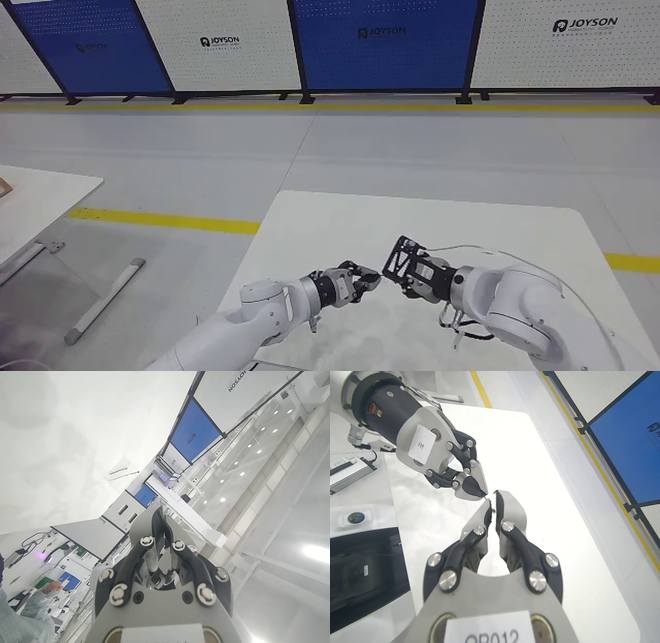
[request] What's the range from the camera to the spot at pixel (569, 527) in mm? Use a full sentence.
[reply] The depth at the spot at pixel (569, 527) is 426 mm.
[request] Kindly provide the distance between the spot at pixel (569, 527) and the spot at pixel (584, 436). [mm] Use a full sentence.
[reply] The straight-line distance between the spot at pixel (569, 527) and the spot at pixel (584, 436) is 2218 mm.
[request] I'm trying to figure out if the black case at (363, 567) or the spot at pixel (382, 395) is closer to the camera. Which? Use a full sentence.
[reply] The black case at (363, 567) and the spot at pixel (382, 395) differ in depth, and the closer of them is the spot at pixel (382, 395).
